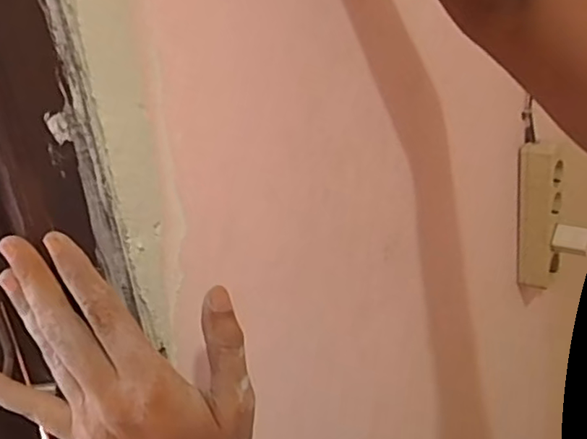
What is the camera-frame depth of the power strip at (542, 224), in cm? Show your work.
Edges: (541, 142), (538, 288)
True span across the view: about 20.0 cm
Span in the image = sqrt((541 - 538)^2 + (288 - 142)^2) = 146 px
Focal length: about 560 px
Distance = focal length * true span / span in the image = 560 * 20.0 / 146 = 76.7 cm
